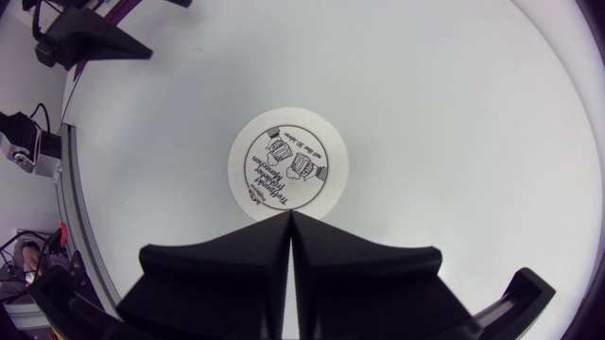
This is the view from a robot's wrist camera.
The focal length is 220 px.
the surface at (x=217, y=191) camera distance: 18.1cm
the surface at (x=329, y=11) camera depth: 19.6cm
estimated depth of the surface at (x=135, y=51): 11.5cm
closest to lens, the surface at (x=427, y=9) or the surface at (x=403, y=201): the surface at (x=403, y=201)
